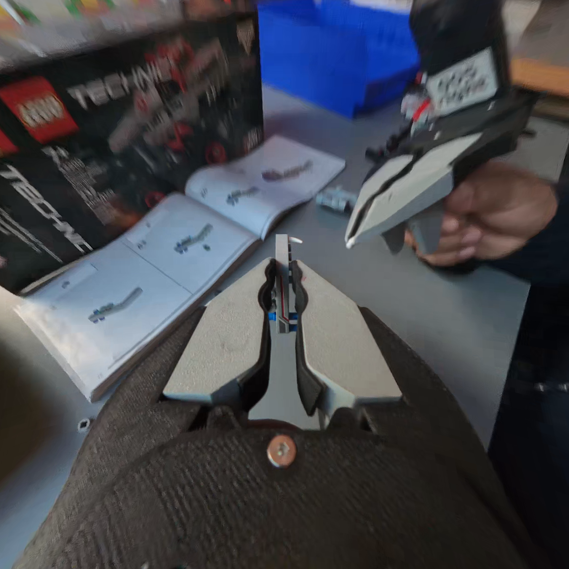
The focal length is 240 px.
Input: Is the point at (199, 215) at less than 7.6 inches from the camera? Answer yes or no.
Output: no
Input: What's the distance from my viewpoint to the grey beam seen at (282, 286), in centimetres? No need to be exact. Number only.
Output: 14
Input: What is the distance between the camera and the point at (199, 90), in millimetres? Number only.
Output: 246
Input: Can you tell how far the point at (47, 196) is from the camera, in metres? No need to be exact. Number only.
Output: 0.19
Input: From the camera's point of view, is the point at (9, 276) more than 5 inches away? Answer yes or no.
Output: yes
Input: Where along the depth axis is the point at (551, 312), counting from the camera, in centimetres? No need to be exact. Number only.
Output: 26
